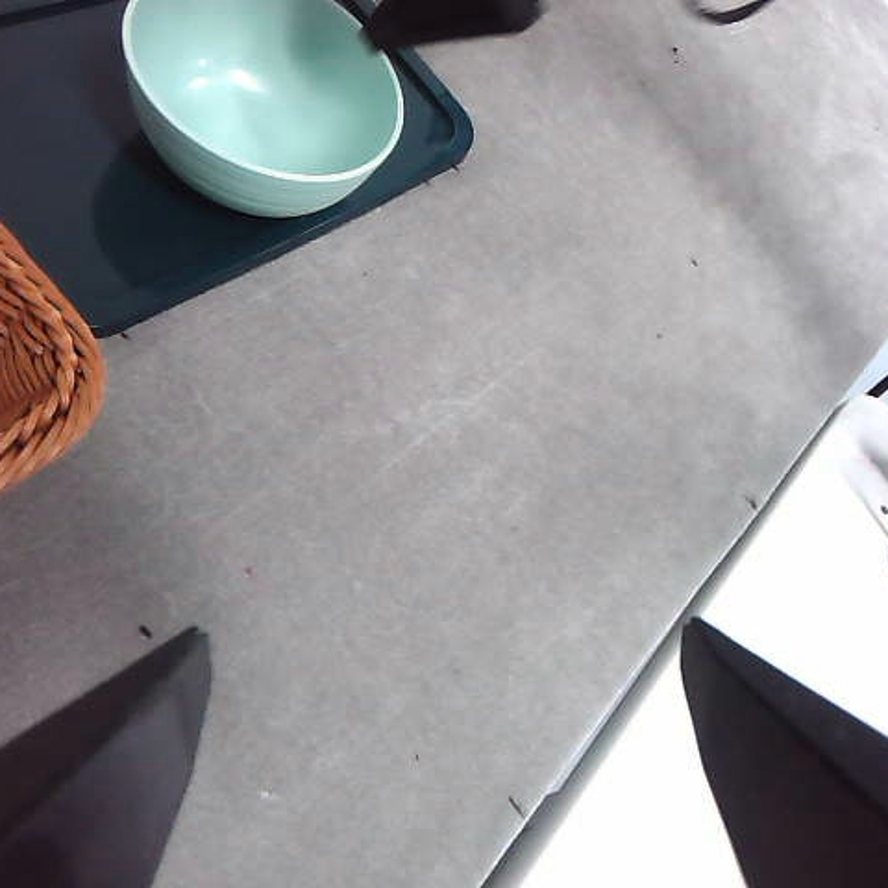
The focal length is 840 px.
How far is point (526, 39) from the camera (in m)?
0.551
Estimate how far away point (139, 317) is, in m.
0.349
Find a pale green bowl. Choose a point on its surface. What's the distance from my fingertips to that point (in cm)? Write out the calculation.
Where the fingertips would meet: at (455, 646), depth ≈ 12.3 cm
Pale green bowl: at (263, 100), depth ≈ 42.2 cm
Forward = object depth - fingertip depth = 42.2 - 12.3 = 29.9 cm
Right of the fingertips ≈ -9.4 cm
Down from the fingertips ≈ -20.2 cm
Distance = sqrt(forward^2 + right^2 + down^2) = sqrt(29.9^2 + (-9.4)^2 + (-20.2)^2) = 37.3 cm
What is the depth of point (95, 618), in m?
0.299
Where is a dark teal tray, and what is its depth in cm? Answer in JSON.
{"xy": [13, 84], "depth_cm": 37.0}
